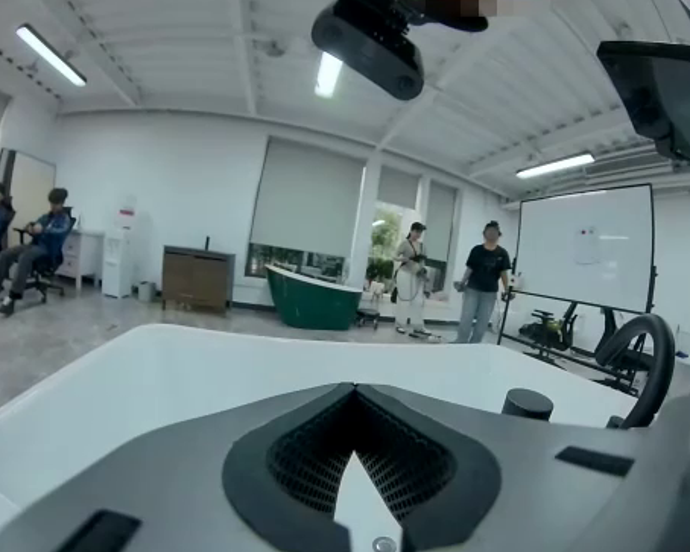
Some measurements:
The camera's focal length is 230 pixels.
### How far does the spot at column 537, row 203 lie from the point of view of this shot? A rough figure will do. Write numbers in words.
One hundred sixty-four centimetres

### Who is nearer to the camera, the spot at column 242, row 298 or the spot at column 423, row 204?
The spot at column 242, row 298

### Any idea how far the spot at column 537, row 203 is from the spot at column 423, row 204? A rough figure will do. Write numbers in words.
Two hundred eight centimetres

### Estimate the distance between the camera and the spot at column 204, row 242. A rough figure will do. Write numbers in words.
Two hundred eighty-two centimetres

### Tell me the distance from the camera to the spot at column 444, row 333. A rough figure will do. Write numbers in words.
Three hundred thirty-four centimetres

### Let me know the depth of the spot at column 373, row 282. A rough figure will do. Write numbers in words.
Three hundred sixty centimetres

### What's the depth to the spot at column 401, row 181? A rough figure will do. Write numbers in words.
Three hundred fifty-two centimetres

